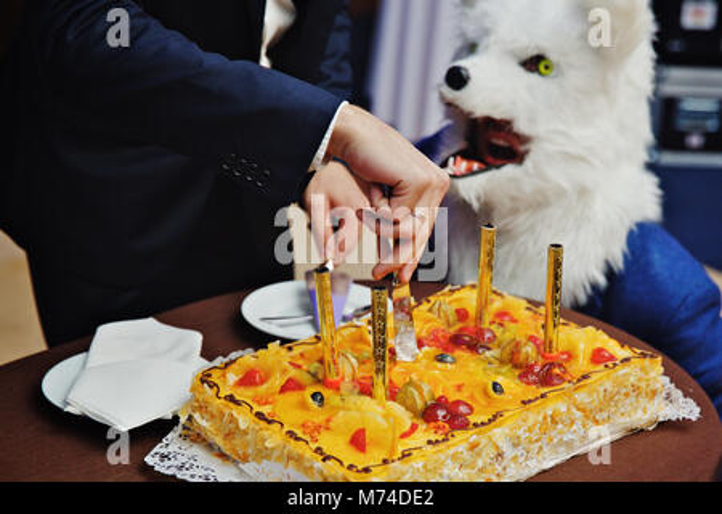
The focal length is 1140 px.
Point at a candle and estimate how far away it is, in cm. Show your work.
Position in the image: (326, 322)
Edge pixels: (321, 267), (332, 379)
Span in pixels = √((332 - 321)² + (379 - 267)²) = 113 px
Real span ≈ 10.7 cm
Distance from the camera = focal length · real span / span in pixels = 1140 · 10.7 / 113 = 107.9 cm
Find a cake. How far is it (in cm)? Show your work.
Position in the image: (432, 397)
Edge pixels: (182, 416), (663, 383)
Span in pixels = √((663 - 182)² + (416 - 383)²) = 482 px
Real span ≈ 45.4 cm
Distance from the camera = focal length · real span / span in pixels = 1140 · 45.4 / 482 = 107.4 cm
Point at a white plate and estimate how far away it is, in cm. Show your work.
Position in the image: (291, 307)
Edge pixels: (241, 312), (369, 299)
Span in pixels = √((369 - 241)² + (312 - 299)²) = 129 px
Real span ≈ 15.4 cm
Distance from the camera = focal length · real span / span in pixels = 1140 · 15.4 / 129 = 136.1 cm
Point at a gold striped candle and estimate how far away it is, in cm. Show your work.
Position in the image: (379, 341)
Edge pixels: (379, 286), (381, 400)
Span in pixels = √((381 - 379)² + (400 - 286)²) = 114 px
Real span ≈ 10.5 cm
Distance from the camera = focal length · real span / span in pixels = 1140 · 10.5 / 114 = 105.0 cm
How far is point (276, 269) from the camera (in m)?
1.561
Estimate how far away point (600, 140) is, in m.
1.336
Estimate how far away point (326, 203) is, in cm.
124.4
